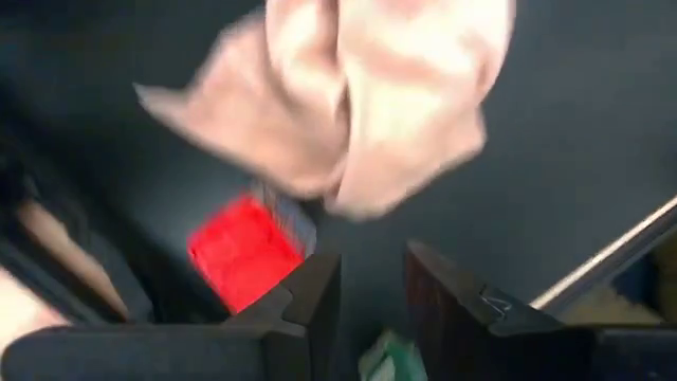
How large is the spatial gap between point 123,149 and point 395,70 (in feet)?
0.643

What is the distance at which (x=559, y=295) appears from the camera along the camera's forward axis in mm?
295

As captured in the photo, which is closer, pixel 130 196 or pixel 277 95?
pixel 277 95

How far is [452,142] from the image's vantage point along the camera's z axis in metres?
0.244

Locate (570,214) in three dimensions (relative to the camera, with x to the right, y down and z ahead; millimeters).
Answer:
(187, 17, 277)

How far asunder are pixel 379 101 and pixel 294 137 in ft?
0.185

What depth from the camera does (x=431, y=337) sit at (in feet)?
0.266

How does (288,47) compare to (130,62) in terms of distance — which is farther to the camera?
(130,62)

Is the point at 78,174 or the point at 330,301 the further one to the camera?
the point at 78,174

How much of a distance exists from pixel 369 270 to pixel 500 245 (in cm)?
11.0

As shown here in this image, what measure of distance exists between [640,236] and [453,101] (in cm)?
21.5

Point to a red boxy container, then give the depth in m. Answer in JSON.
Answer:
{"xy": [242, 252], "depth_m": 0.181}

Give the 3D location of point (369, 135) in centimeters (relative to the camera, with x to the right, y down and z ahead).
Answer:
(1.7, -3.5, 20.9)

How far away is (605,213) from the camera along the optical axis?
0.915ft

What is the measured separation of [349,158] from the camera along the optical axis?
209mm

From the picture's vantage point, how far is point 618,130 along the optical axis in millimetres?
263

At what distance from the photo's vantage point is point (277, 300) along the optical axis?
6.7cm

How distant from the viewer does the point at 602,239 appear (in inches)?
11.20
